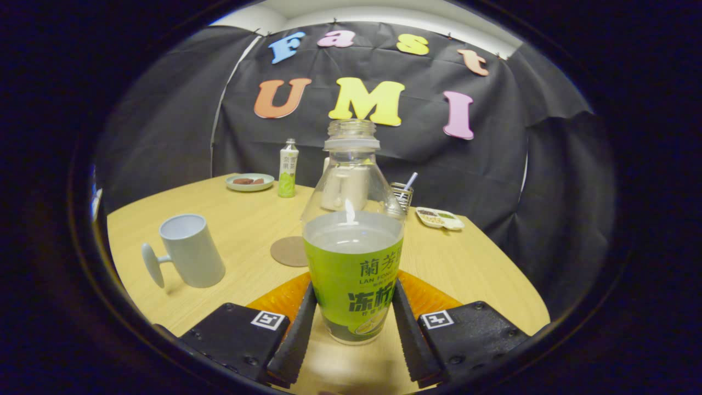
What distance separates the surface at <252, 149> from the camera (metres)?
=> about 0.76 metres
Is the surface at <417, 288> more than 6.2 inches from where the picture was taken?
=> no
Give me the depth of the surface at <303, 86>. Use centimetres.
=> about 68 centimetres
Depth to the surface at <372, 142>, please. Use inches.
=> about 4 inches
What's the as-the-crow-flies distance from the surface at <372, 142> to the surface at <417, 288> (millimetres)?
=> about 114 millimetres
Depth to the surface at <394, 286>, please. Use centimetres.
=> about 11 centimetres
